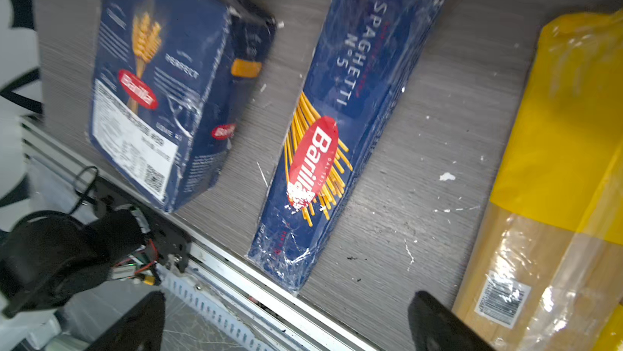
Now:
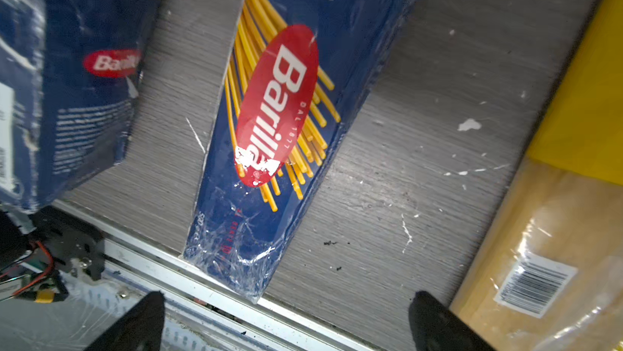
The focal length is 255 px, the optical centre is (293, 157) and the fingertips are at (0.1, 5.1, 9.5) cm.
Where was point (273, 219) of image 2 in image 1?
[309, 232]
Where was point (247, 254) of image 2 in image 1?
[290, 256]
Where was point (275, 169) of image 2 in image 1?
[311, 197]
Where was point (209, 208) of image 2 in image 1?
[268, 221]
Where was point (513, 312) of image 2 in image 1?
[490, 322]
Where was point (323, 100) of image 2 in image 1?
[342, 157]
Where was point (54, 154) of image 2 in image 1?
[187, 180]
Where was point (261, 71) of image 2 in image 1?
[305, 140]
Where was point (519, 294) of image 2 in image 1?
[493, 307]
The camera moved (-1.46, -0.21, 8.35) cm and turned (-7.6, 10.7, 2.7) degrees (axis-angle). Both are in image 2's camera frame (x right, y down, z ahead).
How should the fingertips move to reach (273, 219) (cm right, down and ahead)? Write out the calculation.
Same point in image 1: (309, 232)
Lens distortion: small, but non-square pixels can throw off triangulation
Depth by eye ≈ 15.1 cm
Right of the camera ≈ -1.2 cm
Down from the camera ≈ 3.5 cm
Offset = (right, down, depth) − fingertips = (-1.2, 3.5, 15.1) − (0.1, 5.1, 9.5) = (-1.3, -1.6, 5.6) cm
Between the fingers? no
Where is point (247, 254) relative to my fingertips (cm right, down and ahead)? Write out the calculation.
Same point in image 1: (290, 256)
Lens distortion: small
Without the rotation = (290, 256) rotated by (7.6, -10.7, -2.7) degrees = (247, 221)
Parallax in y = 221 − 254 = -33 px
Pixels from centre = 221 − 157 = 64 px
Depth = (focal length × move down − pixels from centre × move ahead) / parallax = (255 × (-0.21) − 64 × 8.35) / (-33) = (-53.55 − 534.4) / (-33) = -587.95 / (-33) = 17.8 cm
Right of the camera ≈ -3.2 cm
Down from the camera ≈ 6.3 cm
Offset = (right, down, depth) − fingertips = (-3.2, 6.3, 17.8) − (0.1, 5.1, 9.5) = (-3.3, 1.2, 8.3) cm
Between the fingers? no
